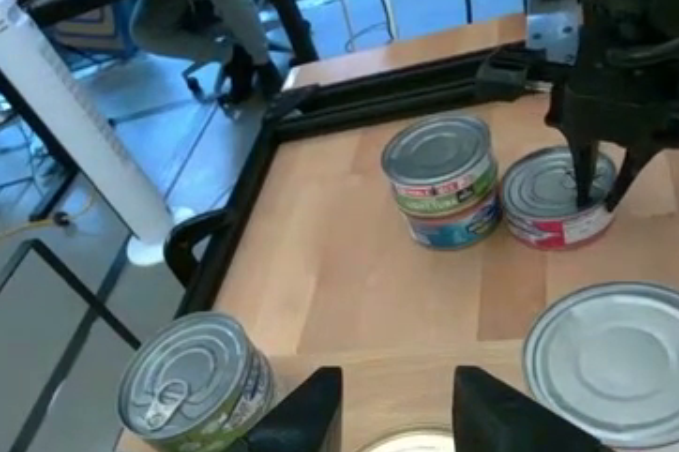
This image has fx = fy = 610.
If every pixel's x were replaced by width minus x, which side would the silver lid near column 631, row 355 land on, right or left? left
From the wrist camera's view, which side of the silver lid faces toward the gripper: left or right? left
